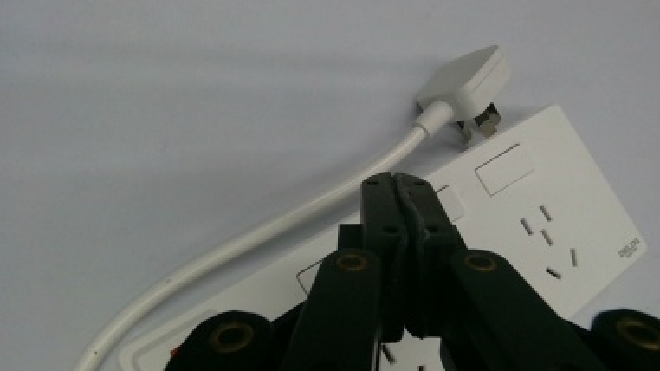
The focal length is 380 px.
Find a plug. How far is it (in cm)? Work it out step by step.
Pixel: (468, 82)
Endpoints: (451, 120), (500, 52)
Size in pixels = √((500 − 451)² + (120 − 52)²) = 84 px
Real size ≈ 3.6 cm
Depth = focal length × real size ÷ size in pixels = 380 × 3.6 ÷ 84 = 16.3 cm
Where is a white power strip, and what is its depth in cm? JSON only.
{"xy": [529, 198], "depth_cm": 16.8}
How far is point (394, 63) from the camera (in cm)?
19.5
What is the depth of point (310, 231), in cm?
16.6
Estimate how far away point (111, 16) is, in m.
0.165
